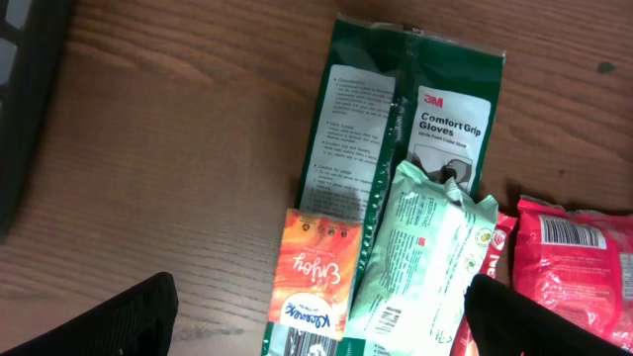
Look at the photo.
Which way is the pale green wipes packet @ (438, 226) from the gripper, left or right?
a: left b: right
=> b
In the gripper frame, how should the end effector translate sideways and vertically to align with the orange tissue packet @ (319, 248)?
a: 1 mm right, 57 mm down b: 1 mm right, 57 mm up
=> a
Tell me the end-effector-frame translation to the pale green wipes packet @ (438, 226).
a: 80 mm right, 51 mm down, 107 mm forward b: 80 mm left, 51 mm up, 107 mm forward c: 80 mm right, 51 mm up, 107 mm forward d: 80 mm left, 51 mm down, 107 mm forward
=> a
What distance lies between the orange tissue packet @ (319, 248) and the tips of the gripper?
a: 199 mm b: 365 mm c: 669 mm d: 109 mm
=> d
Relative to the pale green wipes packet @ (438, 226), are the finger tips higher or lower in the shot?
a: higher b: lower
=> b
